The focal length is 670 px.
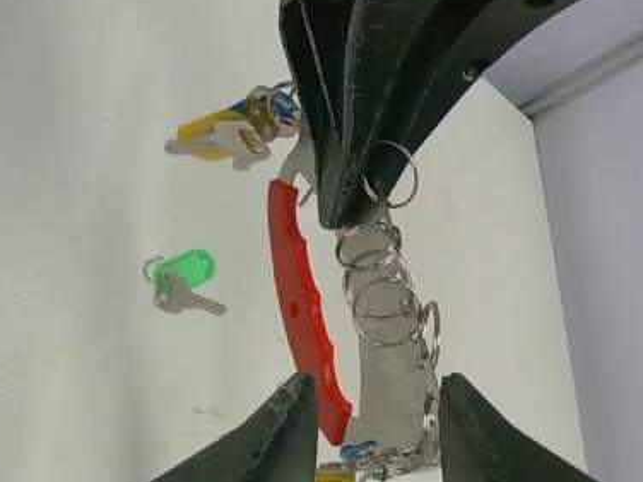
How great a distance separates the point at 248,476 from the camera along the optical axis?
8.6cm

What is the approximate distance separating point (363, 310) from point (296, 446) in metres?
0.115

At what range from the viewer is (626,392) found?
29.06 inches

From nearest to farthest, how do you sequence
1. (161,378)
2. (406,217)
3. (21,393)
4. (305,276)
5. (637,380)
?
(305,276) → (21,393) → (161,378) → (406,217) → (637,380)

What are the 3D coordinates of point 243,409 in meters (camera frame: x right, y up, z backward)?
(-0.050, -0.110, -0.430)

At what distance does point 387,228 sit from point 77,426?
8.72 inches

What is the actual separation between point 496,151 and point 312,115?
65.6 cm

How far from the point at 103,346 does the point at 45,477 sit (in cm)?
7.8

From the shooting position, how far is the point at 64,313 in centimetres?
37.6

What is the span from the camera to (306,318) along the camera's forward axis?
10.63 inches

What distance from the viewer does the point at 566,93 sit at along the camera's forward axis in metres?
0.973

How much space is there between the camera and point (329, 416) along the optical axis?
252 millimetres

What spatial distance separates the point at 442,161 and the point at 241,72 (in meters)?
0.271

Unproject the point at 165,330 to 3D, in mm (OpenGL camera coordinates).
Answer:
(-95, -56, -415)

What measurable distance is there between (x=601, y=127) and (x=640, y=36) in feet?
0.429

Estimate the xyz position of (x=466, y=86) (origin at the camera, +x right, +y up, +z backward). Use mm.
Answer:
(44, 47, -205)

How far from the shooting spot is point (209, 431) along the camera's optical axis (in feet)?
1.335

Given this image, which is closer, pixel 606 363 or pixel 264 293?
pixel 264 293

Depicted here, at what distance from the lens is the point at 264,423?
0.110 metres

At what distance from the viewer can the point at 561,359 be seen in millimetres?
765

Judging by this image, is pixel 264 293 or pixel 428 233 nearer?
pixel 264 293

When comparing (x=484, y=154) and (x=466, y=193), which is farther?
(x=484, y=154)

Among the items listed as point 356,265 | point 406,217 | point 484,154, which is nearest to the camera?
point 356,265
